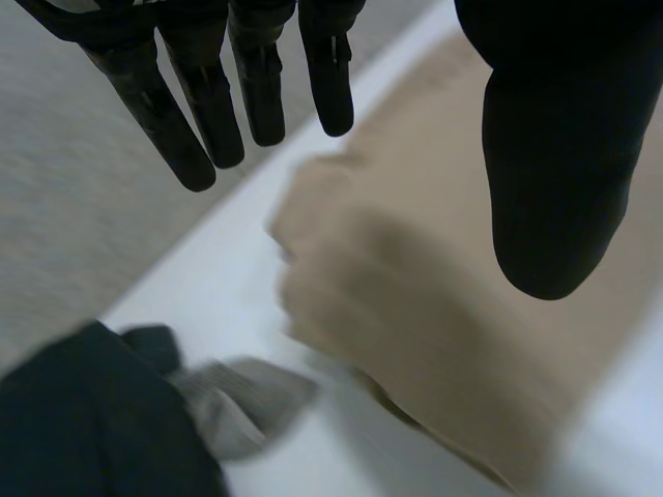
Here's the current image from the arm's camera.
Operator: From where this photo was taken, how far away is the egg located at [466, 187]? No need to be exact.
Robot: not found
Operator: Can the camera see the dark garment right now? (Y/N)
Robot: Y
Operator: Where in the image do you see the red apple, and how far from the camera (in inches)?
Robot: not in frame
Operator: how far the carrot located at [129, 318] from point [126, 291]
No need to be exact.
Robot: carrot not found
